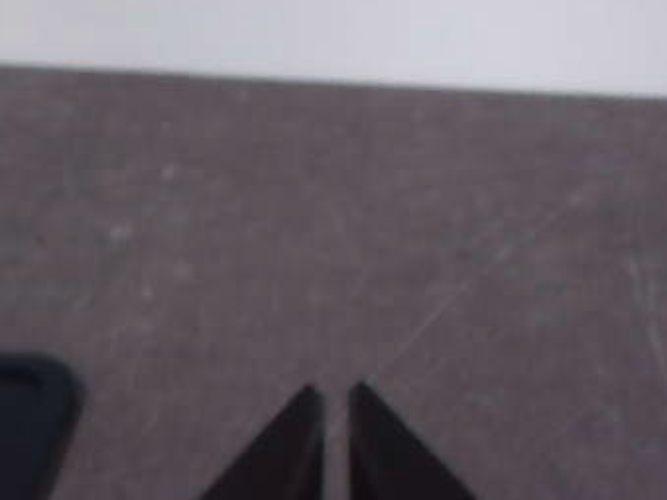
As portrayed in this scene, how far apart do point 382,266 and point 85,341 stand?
0.524ft

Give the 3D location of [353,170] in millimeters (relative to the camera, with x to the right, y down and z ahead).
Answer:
(13, -53, 583)

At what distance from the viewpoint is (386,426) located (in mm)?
110

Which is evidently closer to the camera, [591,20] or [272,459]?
[272,459]

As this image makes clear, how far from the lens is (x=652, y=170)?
2.033 ft

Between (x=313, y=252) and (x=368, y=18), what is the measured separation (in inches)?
11.94

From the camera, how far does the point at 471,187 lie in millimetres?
571

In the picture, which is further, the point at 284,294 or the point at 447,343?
the point at 284,294

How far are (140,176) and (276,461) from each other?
0.47 metres

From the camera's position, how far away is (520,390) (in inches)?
15.33

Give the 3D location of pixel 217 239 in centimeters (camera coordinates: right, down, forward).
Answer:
(-6.4, -0.6, 48.9)

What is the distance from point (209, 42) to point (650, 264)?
399 mm

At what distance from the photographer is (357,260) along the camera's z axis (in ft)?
1.57

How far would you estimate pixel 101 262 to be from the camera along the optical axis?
1.500ft

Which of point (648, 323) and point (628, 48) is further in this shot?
point (628, 48)

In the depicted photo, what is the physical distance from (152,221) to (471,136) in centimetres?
26.1

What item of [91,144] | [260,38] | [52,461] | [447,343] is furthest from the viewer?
[260,38]

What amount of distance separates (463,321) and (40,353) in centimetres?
19.5

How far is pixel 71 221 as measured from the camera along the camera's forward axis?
0.49 m

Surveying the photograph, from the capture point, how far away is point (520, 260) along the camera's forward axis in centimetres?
49.0

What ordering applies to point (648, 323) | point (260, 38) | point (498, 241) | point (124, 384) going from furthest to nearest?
point (260, 38) → point (498, 241) → point (648, 323) → point (124, 384)

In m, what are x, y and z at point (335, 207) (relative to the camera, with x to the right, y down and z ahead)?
(0.001, -0.025, 0.531)

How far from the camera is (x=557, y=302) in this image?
17.92 inches
